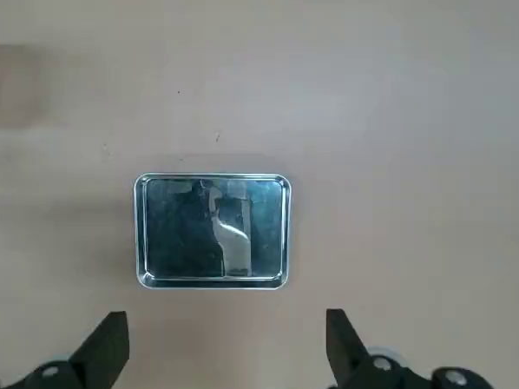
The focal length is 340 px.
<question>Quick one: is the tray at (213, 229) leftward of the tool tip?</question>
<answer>Yes</answer>
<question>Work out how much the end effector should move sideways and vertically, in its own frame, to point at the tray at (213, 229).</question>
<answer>Left by 55 mm, then down by 57 mm</answer>
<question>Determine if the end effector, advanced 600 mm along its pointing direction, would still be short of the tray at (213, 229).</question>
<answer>No</answer>
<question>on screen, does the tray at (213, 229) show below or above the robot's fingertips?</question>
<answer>Above</answer>
